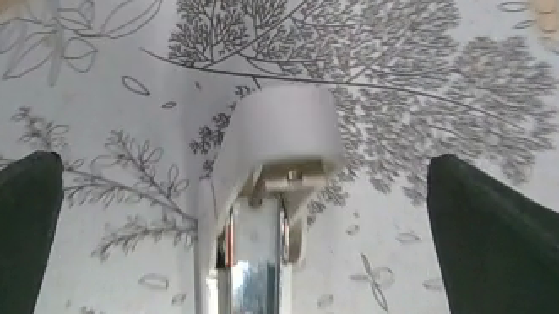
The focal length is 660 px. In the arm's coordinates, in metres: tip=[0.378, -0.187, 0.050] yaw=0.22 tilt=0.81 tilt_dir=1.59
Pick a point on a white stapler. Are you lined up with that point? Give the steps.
White stapler: at (281, 152)
Where the gripper would land if lowered vertically: (240, 168)
Error right in the picture ≈ 0.004 m
Error up in the picture ≈ 0.007 m
Picture right, in the arm's axes = (cos(yaw), sin(yaw)) = (cos(0.22), sin(0.22)) = (0.976, 0.218)
Picture up, in the arm's axes = (-sin(yaw), cos(yaw)) = (-0.218, 0.976)
Move = error right × picture right + error up × picture up = 0.004 × (0.976, 0.218) + 0.007 × (-0.218, 0.976) = (0.002, 0.008) m
Target = tip + move = (0.378, -0.187) + (0.002, 0.008) = (0.380, -0.179) m
Distance to move = √(0.002² + 0.008²) = 0.008 m
Lined up (within 0.02 m)? 0.008 < 0.02, so yes
